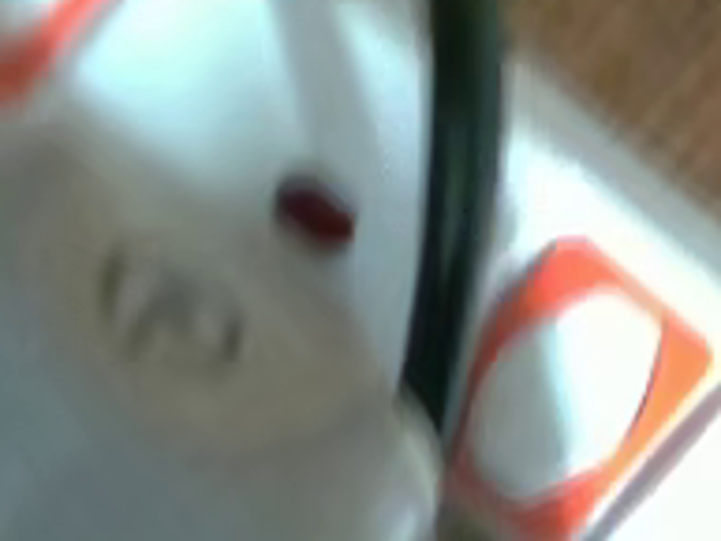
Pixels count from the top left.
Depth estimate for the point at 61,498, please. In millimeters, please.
73 mm
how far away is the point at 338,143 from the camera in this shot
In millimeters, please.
94 mm
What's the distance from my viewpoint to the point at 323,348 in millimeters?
88 mm
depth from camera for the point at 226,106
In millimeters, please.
95 mm
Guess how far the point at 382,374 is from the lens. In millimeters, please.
93 mm
